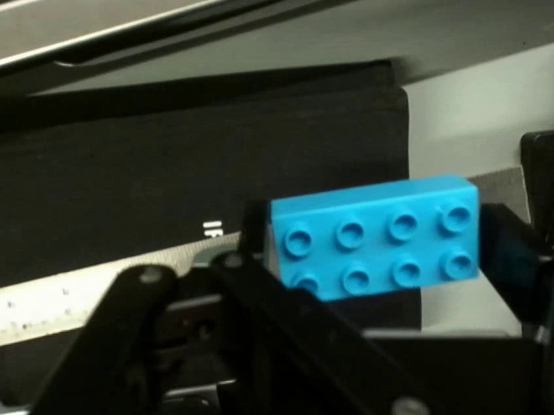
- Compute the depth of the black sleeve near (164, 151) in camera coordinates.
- 8.8 inches
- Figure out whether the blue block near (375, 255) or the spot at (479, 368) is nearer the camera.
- the spot at (479, 368)
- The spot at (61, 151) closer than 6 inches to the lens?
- no
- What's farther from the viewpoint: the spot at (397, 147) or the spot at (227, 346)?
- the spot at (397, 147)
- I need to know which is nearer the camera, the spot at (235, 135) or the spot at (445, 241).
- the spot at (445, 241)
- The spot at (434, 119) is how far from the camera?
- 9.7 inches
